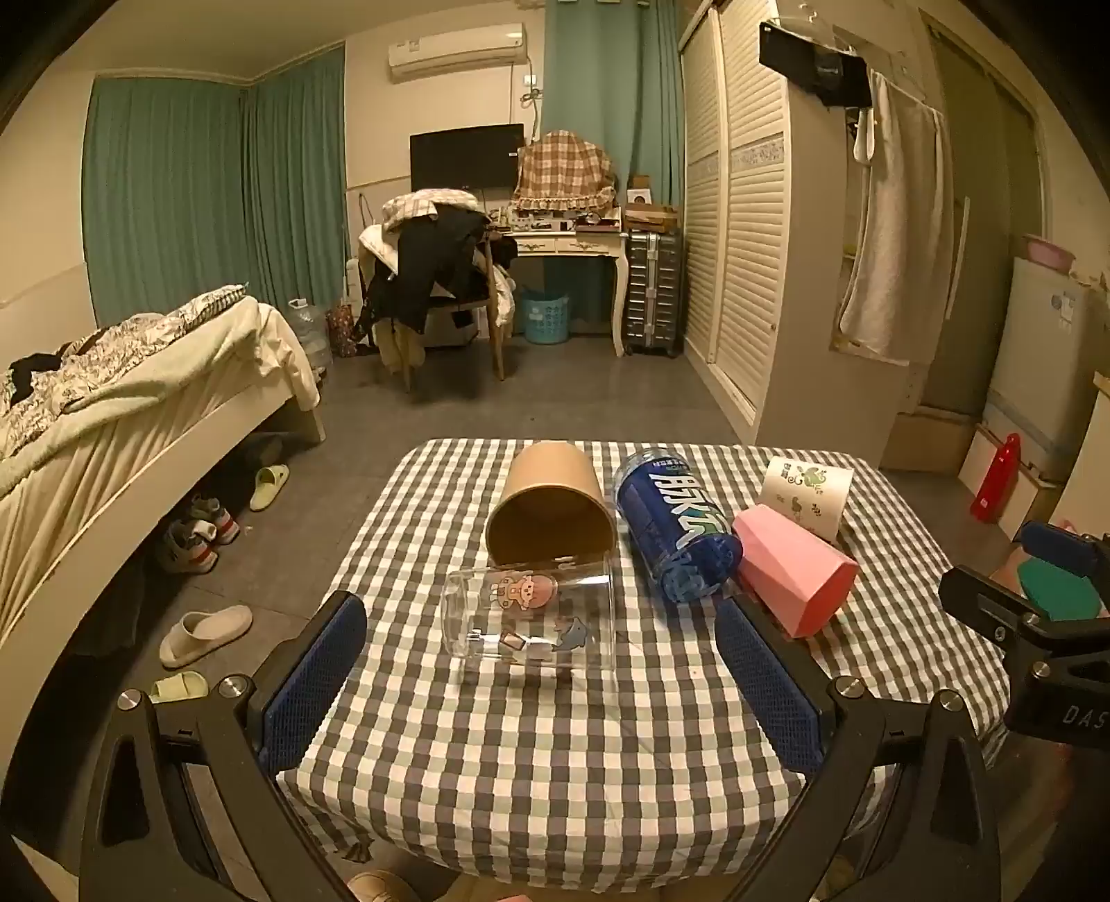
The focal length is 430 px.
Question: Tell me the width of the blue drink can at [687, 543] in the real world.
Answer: Probably around 6.2 cm.

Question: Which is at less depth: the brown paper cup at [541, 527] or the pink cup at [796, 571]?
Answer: Closer: the pink cup

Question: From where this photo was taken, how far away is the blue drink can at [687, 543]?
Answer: Roughly 25.5 cm.

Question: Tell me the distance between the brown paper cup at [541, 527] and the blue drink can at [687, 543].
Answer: Roughly 11.4 cm in a straight line.

